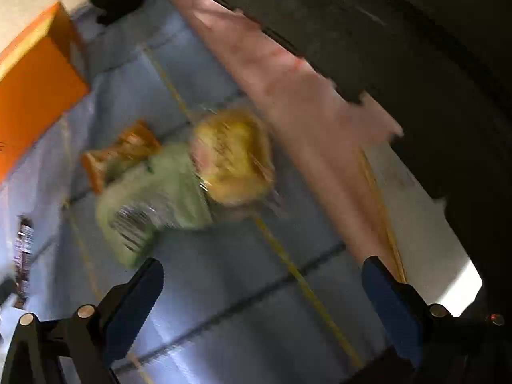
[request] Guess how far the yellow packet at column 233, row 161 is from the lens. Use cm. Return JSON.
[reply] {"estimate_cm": 19.7}
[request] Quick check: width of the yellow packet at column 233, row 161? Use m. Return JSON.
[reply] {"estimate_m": 0.067}
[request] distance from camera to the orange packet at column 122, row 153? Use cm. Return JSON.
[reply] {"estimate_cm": 22.0}
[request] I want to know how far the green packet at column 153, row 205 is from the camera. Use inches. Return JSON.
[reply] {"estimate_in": 7.8}
